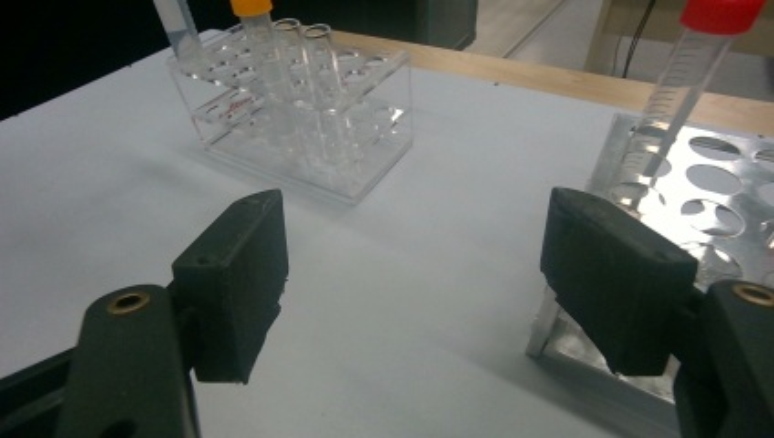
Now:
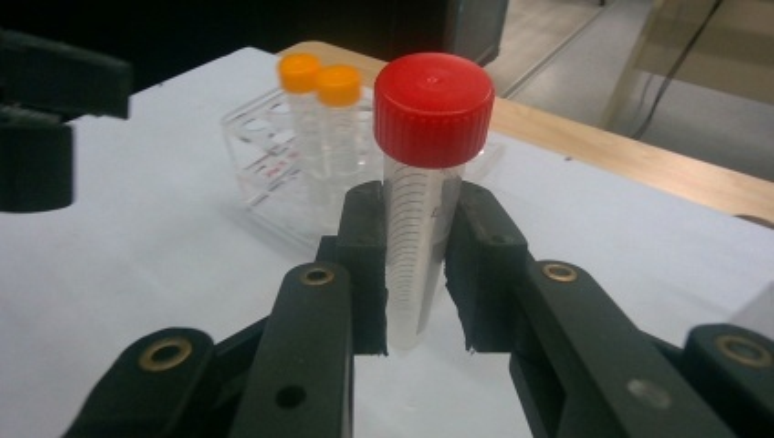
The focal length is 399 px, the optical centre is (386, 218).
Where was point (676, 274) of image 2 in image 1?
[582, 160]
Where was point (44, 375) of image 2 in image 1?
[32, 277]
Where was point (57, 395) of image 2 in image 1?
[43, 289]
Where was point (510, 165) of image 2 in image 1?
[443, 94]
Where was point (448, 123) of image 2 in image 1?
moved
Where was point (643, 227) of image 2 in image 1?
[558, 129]
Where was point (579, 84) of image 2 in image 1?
[558, 59]
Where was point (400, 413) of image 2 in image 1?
[330, 276]
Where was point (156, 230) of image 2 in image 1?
[126, 172]
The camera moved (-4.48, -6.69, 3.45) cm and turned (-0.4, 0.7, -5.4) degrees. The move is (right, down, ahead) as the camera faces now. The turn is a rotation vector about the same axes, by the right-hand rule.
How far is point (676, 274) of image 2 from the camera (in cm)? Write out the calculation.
Match in image 1: (582, 160)
Lens distortion: small
Without the rotation = (582, 160) rotated by (0.4, -0.7, 5.4) degrees = (581, 176)
Disparity in y = 176 - 274 = -98 px
Pixels from centre = 176 - 218 = -42 px
Depth = (focal length * move down - pixels from centre * move ahead) / disparity = (399 * (-6.69) - (-42) * 3.45) / (-98) = (-2669.31 - (-144.9)) / (-98) = -2524.41 / (-98) = 25.8 cm
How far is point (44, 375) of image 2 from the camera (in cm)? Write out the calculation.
Match in image 1: (32, 277)
Lens distortion: small
Without the rotation = (32, 277) rotated by (0.4, -0.7, 5.4) degrees = (20, 241)
Disparity in y = 241 - 375 = -134 px
Pixels from centre = 241 - 218 = 23 px
Depth = (focal length * move down - pixels from centre * move ahead) / disparity = (399 * (-6.69) - 23 * 3.45) / (-134) = (-2669.31 - 79.35) / (-134) = -2748.66 / (-134) = 20.5 cm
